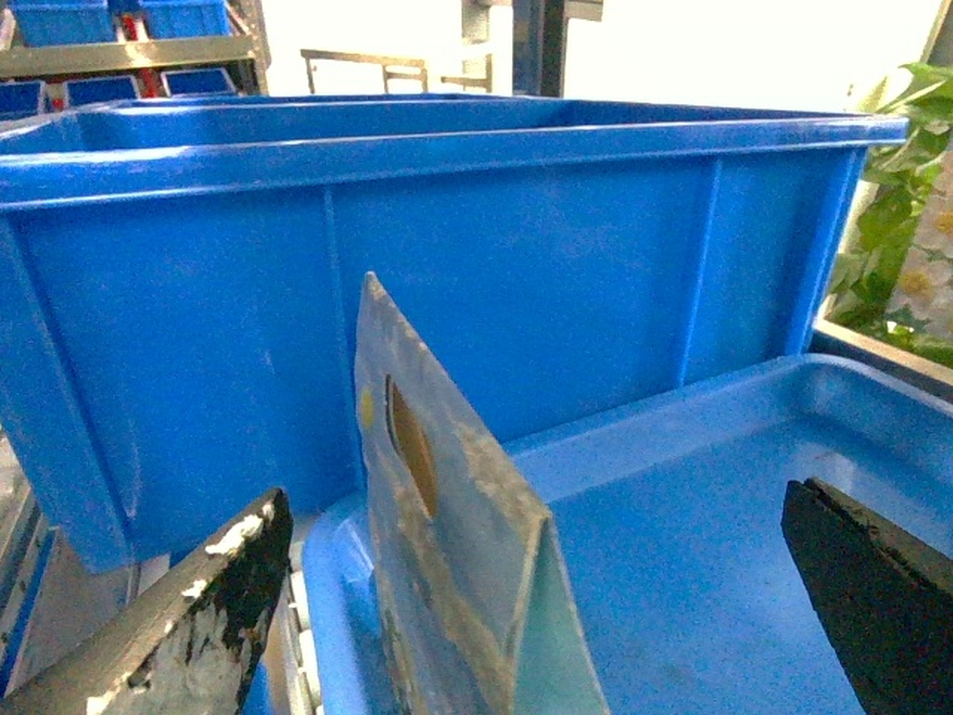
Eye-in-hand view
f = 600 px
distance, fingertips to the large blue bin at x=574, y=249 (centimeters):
22.0
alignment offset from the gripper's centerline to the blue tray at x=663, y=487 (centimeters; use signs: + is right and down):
8.7, 15.5
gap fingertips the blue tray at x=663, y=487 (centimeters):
25.2
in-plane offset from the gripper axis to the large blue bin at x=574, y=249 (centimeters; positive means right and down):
3.4, 3.0
